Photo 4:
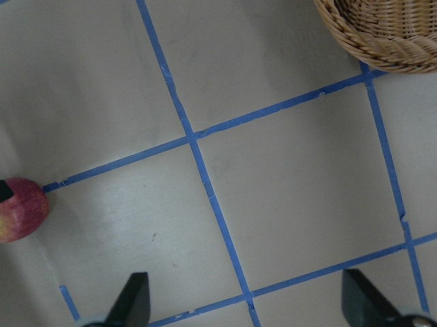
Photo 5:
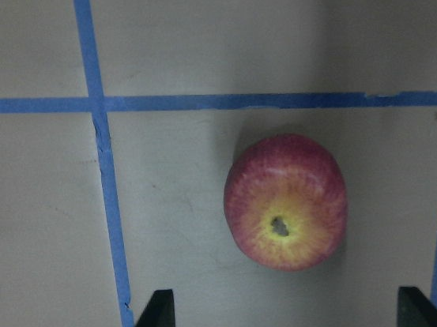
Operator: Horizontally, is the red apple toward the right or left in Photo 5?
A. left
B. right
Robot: B
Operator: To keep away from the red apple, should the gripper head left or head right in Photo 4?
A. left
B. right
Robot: B
